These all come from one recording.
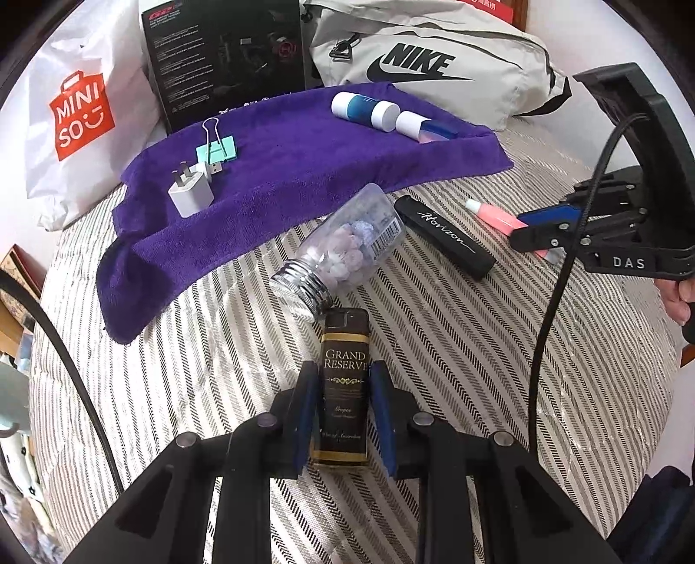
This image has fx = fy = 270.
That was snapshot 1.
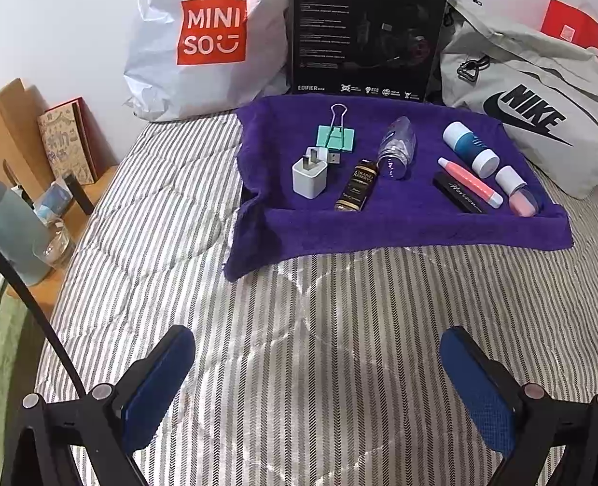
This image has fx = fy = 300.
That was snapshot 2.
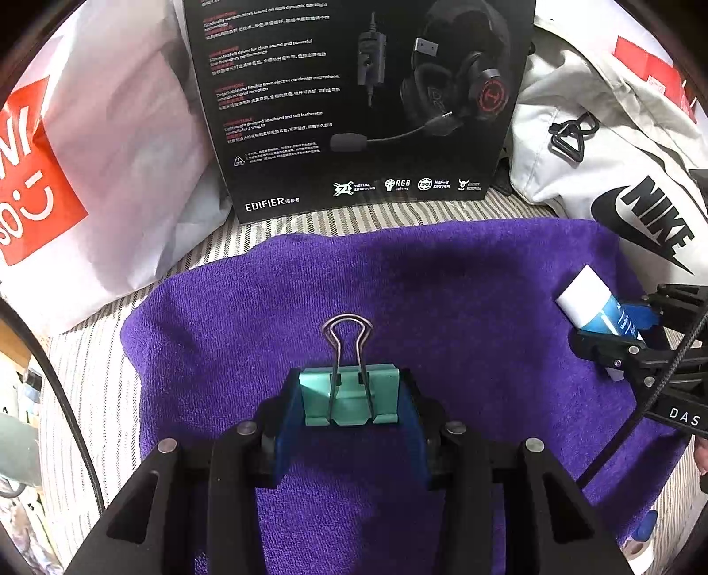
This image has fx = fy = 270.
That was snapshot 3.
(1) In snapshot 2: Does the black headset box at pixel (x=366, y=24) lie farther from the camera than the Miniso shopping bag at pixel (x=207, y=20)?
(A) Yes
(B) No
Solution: A
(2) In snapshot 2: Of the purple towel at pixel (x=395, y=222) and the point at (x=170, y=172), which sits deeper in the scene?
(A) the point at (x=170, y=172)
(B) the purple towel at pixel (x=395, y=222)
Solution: A
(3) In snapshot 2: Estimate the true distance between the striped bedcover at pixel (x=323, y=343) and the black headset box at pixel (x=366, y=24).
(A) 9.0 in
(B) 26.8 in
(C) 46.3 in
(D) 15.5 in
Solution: D
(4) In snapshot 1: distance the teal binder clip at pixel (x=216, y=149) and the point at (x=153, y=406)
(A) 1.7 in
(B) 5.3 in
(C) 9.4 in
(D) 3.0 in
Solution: C
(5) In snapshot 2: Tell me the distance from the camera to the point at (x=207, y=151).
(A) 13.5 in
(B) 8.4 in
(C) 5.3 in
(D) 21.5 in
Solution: A
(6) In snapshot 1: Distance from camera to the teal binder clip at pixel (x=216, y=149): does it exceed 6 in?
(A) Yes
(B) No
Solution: A
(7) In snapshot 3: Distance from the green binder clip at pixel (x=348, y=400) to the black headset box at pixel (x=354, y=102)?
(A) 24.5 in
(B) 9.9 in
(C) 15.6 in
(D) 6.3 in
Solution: D
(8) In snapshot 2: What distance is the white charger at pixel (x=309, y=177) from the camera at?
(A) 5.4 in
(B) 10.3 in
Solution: B
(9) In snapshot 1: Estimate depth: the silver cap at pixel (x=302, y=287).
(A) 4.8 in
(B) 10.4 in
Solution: A
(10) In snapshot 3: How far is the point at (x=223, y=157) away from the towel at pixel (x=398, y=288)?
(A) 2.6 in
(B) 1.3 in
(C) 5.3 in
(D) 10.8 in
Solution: C
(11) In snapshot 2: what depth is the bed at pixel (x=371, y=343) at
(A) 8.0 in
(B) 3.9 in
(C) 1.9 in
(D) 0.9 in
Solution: A
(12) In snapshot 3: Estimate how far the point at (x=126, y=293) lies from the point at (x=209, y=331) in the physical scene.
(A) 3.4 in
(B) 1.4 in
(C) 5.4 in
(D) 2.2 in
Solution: A
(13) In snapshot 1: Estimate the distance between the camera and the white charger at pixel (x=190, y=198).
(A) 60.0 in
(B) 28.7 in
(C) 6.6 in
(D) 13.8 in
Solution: C
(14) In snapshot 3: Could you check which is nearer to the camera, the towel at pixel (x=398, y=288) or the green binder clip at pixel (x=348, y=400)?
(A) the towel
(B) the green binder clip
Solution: B
